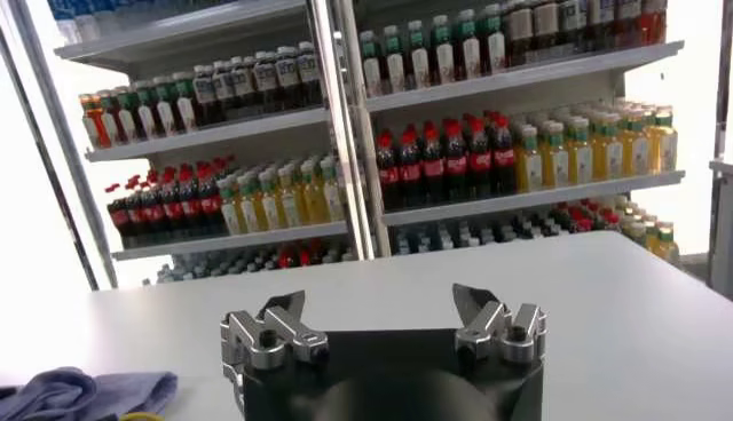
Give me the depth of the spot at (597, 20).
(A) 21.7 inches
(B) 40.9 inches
B
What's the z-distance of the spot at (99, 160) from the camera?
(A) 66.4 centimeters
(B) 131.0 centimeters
B
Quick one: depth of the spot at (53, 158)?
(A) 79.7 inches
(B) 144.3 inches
A
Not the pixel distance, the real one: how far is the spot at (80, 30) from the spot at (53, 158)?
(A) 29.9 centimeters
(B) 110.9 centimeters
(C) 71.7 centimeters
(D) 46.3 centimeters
B
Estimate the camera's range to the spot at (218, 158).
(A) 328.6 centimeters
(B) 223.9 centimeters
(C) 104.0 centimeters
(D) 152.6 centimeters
D
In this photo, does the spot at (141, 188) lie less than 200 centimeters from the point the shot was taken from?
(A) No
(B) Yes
B
